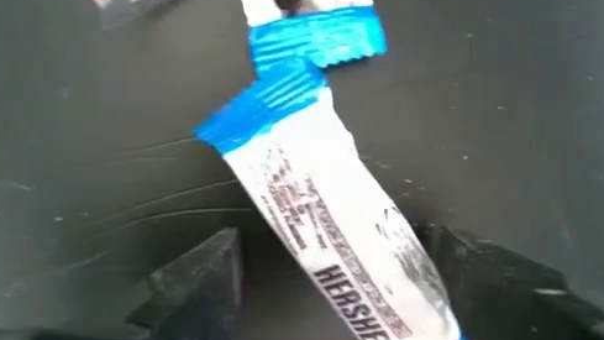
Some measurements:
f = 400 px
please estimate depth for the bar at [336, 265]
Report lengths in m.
0.100
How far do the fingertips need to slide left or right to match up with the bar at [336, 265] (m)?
left by 0.001
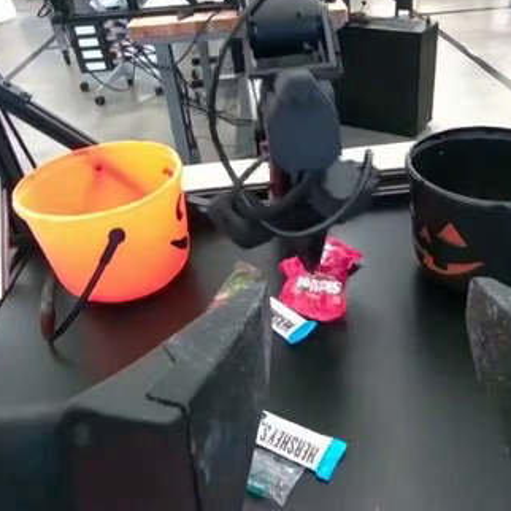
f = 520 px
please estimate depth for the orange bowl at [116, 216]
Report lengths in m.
0.494
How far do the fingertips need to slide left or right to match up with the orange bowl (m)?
left by 0.204
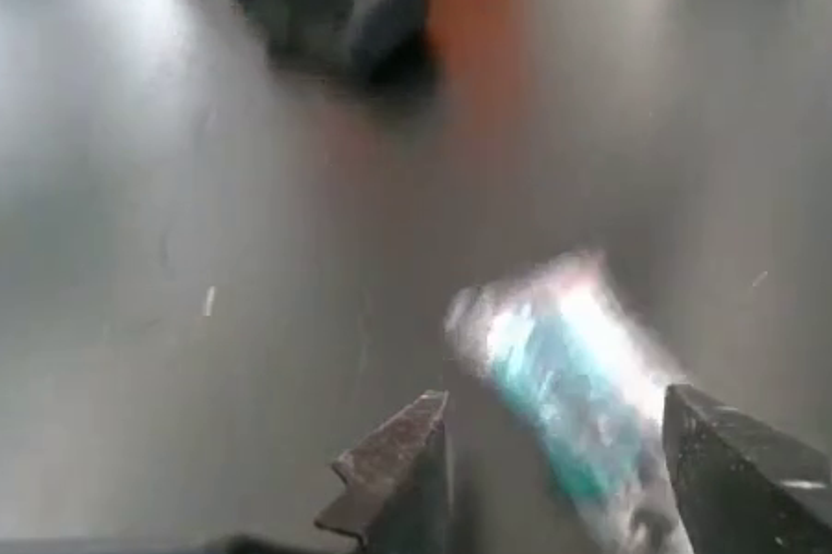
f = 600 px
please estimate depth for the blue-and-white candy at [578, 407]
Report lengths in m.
0.136
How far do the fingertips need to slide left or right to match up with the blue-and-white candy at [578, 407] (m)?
right by 0.007
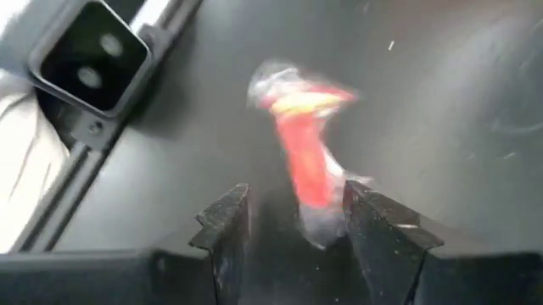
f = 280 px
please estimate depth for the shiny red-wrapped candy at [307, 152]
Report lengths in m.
0.129
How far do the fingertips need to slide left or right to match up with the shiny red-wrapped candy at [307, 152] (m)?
right by 0.007
